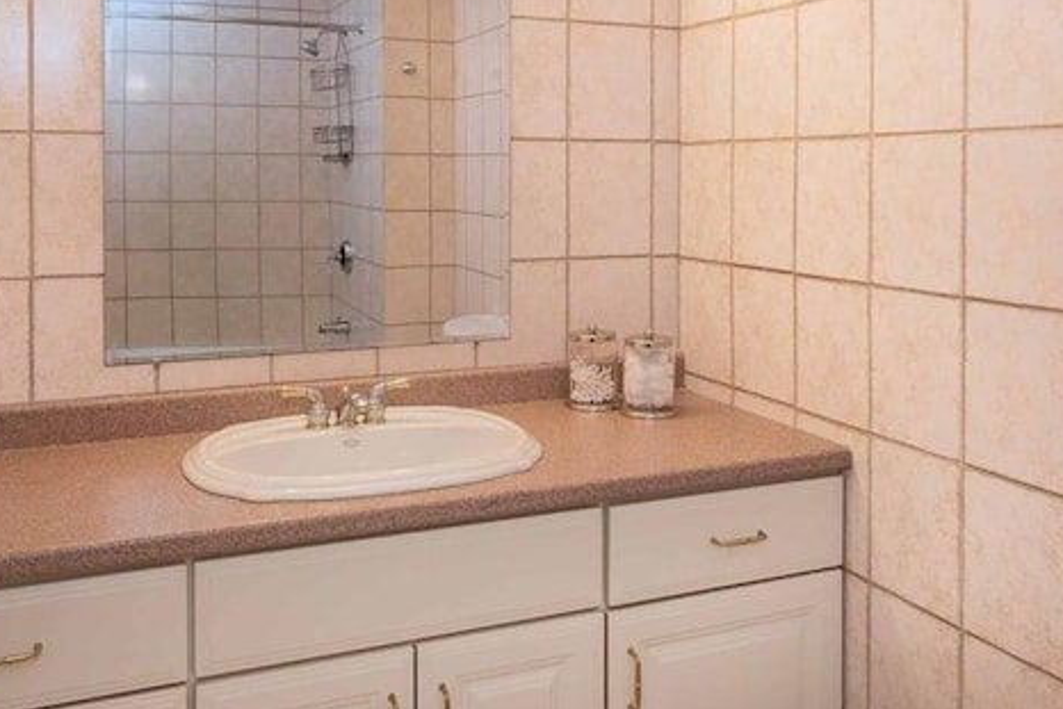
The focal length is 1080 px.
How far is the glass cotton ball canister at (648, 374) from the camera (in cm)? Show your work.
Edge pixels: (648, 332), (648, 417)
Real span ≈ 15.0 cm
Apparent span = 417 - 332 = 85 px
Depth = focal length · real span / apparent span = 1080 · 15.0 / 85 = 190.6 cm
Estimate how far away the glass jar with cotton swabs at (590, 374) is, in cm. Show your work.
Edge pixels: (593, 326), (593, 411)
Real span ≈ 15.4 cm
Apparent span = 411 - 326 = 85 px
Depth = focal length · real span / apparent span = 1080 · 15.4 / 85 = 195.7 cm
